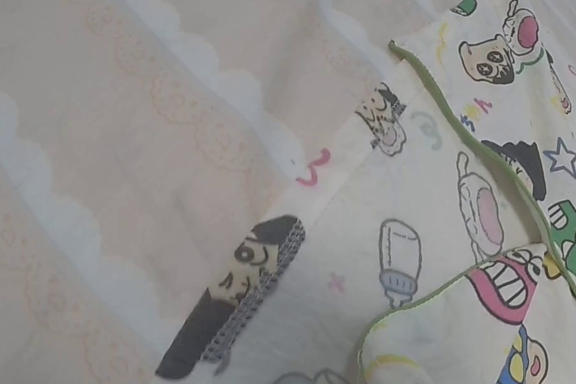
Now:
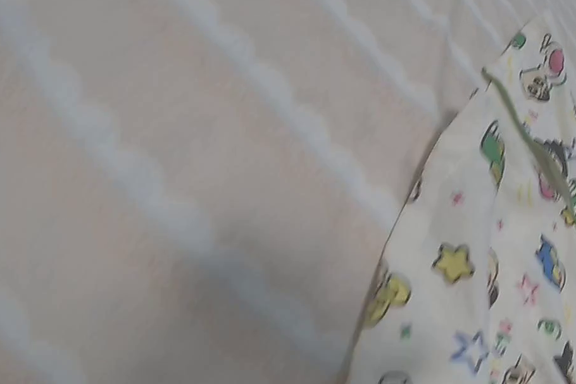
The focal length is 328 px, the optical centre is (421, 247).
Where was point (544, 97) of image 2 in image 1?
[503, 78]
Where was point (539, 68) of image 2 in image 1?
[497, 40]
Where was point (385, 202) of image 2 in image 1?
[117, 283]
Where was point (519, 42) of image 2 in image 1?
[465, 9]
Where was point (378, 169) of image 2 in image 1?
[113, 225]
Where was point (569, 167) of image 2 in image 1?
[551, 183]
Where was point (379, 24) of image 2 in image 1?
out of view
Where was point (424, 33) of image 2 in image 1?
out of view
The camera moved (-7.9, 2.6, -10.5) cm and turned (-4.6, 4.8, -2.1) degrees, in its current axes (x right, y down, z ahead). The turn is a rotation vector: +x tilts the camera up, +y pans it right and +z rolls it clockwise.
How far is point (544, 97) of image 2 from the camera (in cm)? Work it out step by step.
Same point in image 1: (503, 78)
Lens distortion: too large to triangulate
Estimated depth ≈ 29.6 cm
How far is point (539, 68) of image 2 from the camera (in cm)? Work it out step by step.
Same point in image 1: (497, 40)
Lens distortion: too large to triangulate
Estimated depth ≈ 30.2 cm
